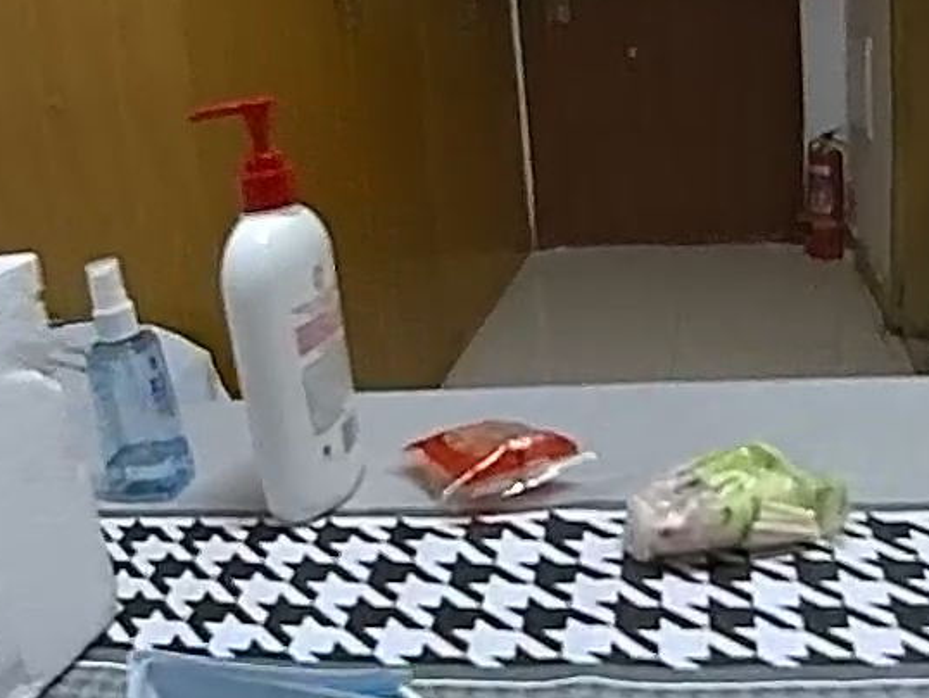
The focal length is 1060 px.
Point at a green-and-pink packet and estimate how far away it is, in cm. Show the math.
Location: (736, 498)
Endpoints: (626, 516), (843, 486)
Size in pixels = √((843 − 626)² + (516 − 486)²) = 219 px
Real size ≈ 9.5 cm
Depth = focal length × real size / size in pixels = 1060 × 9.5 / 219 = 46.0 cm
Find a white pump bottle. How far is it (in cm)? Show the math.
Location: (287, 339)
Endpoints: (250, 99), (317, 516)
Size in pixels = √((317 − 250)² + (516 − 99)²) = 422 px
Real size ≈ 19.7 cm
Depth = focal length × real size / size in pixels = 1060 × 19.7 / 422 = 49.5 cm
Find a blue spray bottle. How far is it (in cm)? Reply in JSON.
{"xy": [128, 391], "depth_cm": 51.8}
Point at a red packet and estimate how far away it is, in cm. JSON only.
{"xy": [492, 456], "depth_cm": 49.4}
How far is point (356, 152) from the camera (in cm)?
212.6
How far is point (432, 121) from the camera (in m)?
2.696
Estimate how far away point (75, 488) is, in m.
0.395
